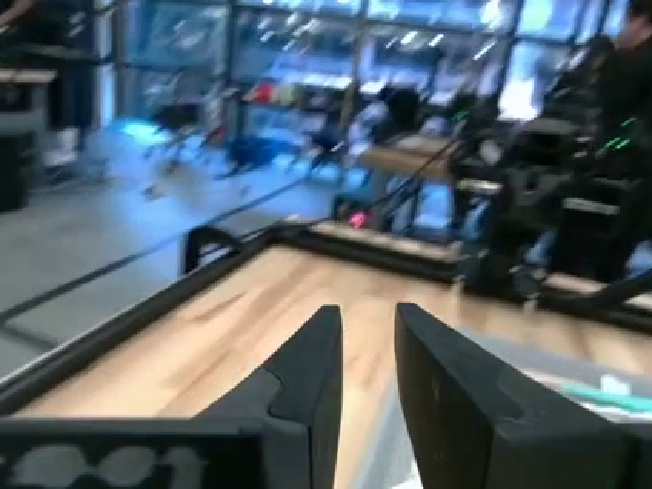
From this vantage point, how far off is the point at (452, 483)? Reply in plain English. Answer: In camera coordinates, the point at (452, 483) has a depth of 0.07 m.
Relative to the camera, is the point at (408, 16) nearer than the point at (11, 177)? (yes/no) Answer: no
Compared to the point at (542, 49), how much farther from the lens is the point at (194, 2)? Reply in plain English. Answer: How much farther the point at (194, 2) is than the point at (542, 49) from the camera: 0.75 m.
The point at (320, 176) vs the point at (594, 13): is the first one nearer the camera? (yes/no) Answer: no
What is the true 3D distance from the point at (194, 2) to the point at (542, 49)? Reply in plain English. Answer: A string stretched from the point at (194, 2) to the point at (542, 49) would measure 3.35 m.
